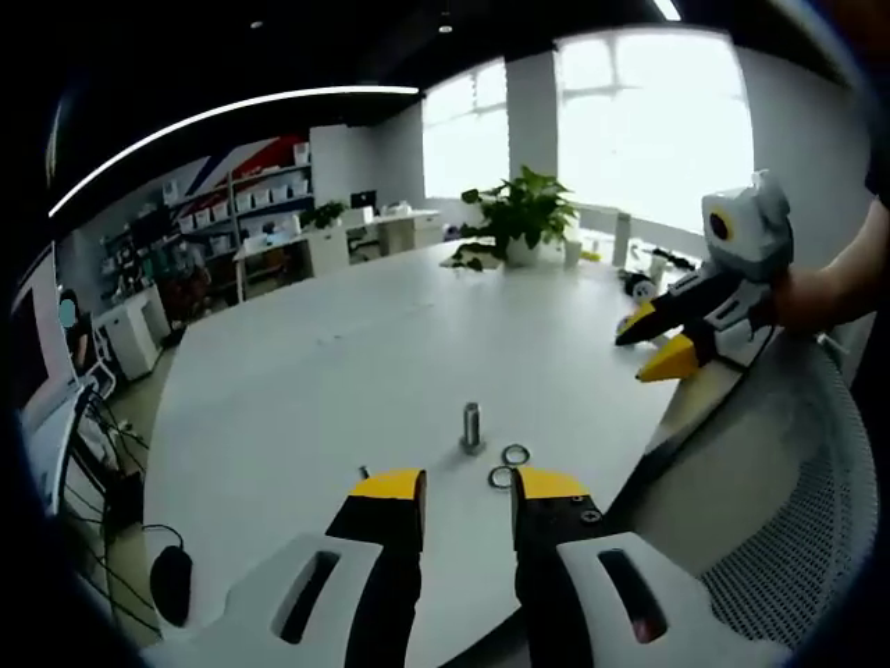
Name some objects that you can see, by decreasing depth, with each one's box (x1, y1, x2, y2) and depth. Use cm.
1. computer monitor: [350, 191, 377, 212], 335.2 cm
2. white desk: [369, 210, 442, 256], 322.2 cm
3. green potted plant: [300, 200, 346, 230], 286.2 cm
4. white desk: [232, 227, 349, 303], 262.9 cm
5. white cabinet: [306, 227, 349, 277], 262.4 cm
6. green potted plant: [453, 166, 577, 266], 88.1 cm
7. white desk: [145, 244, 676, 668], 40.5 cm
8. metal ring: [502, 444, 531, 466], 33.5 cm
9. silver metal bolt: [460, 402, 484, 455], 33.5 cm

